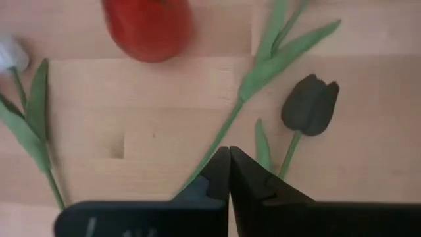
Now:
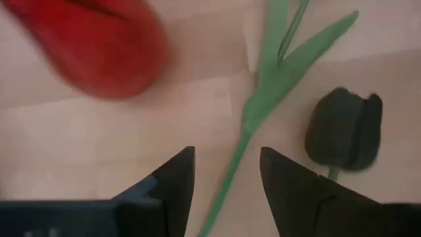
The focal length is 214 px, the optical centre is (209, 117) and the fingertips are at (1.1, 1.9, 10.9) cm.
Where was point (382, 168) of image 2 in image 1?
[332, 134]
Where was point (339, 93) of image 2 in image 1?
[310, 79]
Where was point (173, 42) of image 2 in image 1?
[196, 24]
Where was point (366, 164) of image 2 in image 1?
[319, 131]
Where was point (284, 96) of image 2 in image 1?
[273, 77]
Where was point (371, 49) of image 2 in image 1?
[346, 50]
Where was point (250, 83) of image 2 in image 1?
[249, 64]
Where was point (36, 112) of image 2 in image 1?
[89, 65]
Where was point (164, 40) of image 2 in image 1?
[189, 21]
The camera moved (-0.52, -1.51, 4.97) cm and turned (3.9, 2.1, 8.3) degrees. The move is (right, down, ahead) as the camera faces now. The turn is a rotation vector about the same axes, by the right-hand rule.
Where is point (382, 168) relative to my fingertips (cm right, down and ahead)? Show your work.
Same point in image 1: (332, 134)
Lens distortion: small
Corrected for the turn = (332, 134) rotated by (-3.9, -2.1, -8.3) degrees = (325, 131)
Parallax in x = 325 − 382 = -57 px
Pixels from centre = 325 − 209 = 116 px
Depth = (focal length × move right − pixels from centre × move ahead) / parallax = (214 × (-0.52) − 116 × 4.97) / (-57) = (-111.28 − 576.52) / (-57) = -687.8 / (-57) = 12.1 cm
Right of the camera = (x − centre x) × depth / focal length = (382 − 209) × 12.1 / 214 = 9.8 cm
Down from the camera = (y − centre y) × depth / focal length = (168 − 117) × 12.1 / 214 = 2.9 cm
From the fingertips = (right, down, depth) − fingertips = (9.8, 2.9, 12.1) − (1.1, 1.9, 10.9) = (8.7, 1.0, 1.2) cm
Between the fingers? no
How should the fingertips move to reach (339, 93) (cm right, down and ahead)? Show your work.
Same point in image 1: (310, 79)
Lens distortion: small
Corrected for the turn = (310, 79) rotated by (-3.9, -2.1, -8.3) degrees = (294, 81)
Parallax in x = 294 − 339 = -45 px
Pixels from centre = 294 − 209 = 85 px
Depth = (focal length × move right − pixels from centre × move ahead) / parallax = (214 × (-0.52) − 85 × 4.97) / (-45) = (-111.28 − 422.45) / (-45) = -533.73 / (-45) = 11.9 cm
Right of the camera = (x − centre x) × depth / focal length = (339 − 209) × 11.9 / 214 = 7.2 cm
Down from the camera = (y − centre y) × depth / focal length = (93 − 117) × 11.9 / 214 = -1.3 cm
From the fingertips = (right, down, depth) − fingertips = (7.2, -1.3, 11.9) − (1.1, 1.9, 10.9) = (6.1, -3.2, 1.0) cm
Between the fingers? no
